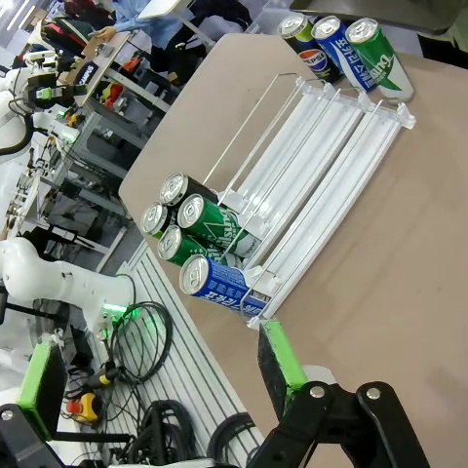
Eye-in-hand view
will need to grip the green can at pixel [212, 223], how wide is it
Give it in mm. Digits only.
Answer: 53
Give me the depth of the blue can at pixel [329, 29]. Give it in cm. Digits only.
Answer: 41.5
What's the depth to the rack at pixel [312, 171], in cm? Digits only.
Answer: 51.8
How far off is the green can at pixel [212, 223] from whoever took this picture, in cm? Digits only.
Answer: 48.4
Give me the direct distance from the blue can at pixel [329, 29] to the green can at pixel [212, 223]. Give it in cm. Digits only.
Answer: 33.6
